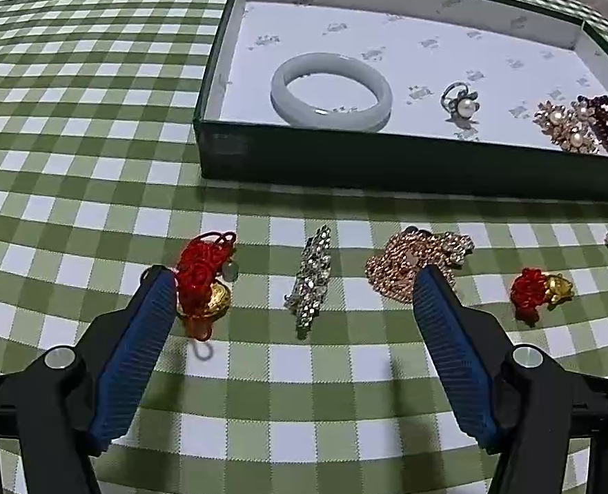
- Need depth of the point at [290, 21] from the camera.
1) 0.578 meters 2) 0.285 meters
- 2
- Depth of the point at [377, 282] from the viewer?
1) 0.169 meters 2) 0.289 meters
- 1
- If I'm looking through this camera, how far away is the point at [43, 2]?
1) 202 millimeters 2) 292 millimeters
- 2
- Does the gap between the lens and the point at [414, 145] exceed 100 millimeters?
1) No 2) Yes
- 2
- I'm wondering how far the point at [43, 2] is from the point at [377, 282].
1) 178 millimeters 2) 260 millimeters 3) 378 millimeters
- 3
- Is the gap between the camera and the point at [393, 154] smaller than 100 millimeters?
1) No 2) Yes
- 1
